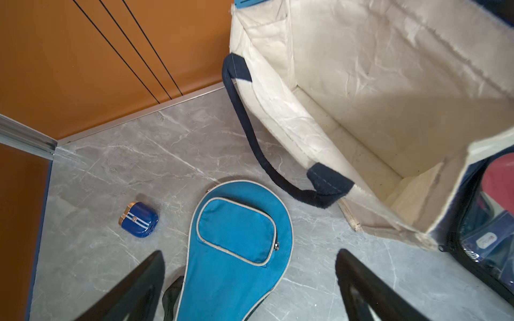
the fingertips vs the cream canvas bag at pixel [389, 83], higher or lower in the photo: lower
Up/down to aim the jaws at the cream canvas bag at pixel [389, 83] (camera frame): up
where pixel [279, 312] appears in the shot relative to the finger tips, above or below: below
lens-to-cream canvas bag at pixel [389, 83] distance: 26.2 centimetres
